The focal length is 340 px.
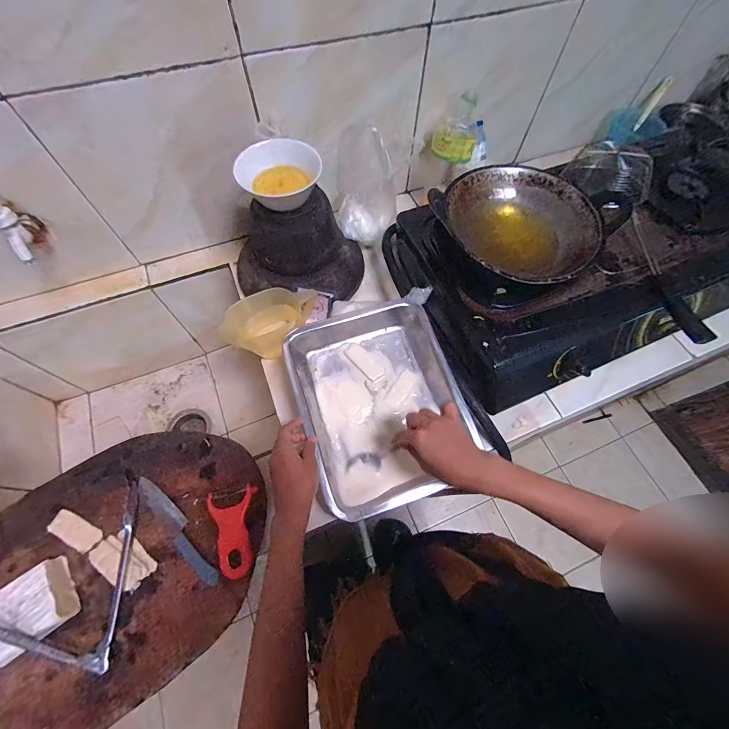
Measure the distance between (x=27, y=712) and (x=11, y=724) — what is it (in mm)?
13

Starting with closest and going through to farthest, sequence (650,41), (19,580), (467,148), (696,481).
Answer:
(19,580)
(467,148)
(650,41)
(696,481)

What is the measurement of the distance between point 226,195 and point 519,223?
518 mm

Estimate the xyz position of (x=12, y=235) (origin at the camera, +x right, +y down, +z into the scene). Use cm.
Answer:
(-51.3, -18.9, 49.8)

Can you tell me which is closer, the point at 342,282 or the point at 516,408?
the point at 516,408

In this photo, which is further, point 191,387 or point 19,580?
point 191,387

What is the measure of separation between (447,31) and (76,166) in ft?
2.028

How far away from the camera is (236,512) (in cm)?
46.9

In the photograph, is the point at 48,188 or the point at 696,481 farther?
the point at 696,481

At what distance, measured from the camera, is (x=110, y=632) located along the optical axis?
1.323ft

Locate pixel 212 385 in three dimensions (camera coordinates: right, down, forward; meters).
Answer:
(-0.393, 0.055, 0.886)

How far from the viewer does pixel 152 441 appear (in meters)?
0.512

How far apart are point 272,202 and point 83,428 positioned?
0.744 meters

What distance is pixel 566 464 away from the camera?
1289 millimetres

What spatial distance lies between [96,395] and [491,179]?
101.5 cm

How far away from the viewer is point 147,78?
0.463 metres

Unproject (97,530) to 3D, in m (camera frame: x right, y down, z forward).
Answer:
(-0.361, 0.225, 0.461)

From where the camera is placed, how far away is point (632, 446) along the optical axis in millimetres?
1318

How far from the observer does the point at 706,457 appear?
1228mm

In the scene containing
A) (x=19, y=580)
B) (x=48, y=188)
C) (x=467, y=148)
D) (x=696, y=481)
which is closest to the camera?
(x=19, y=580)

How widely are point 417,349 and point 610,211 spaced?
0.403m

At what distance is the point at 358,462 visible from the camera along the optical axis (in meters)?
0.523

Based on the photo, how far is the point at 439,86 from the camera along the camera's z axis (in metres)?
0.619
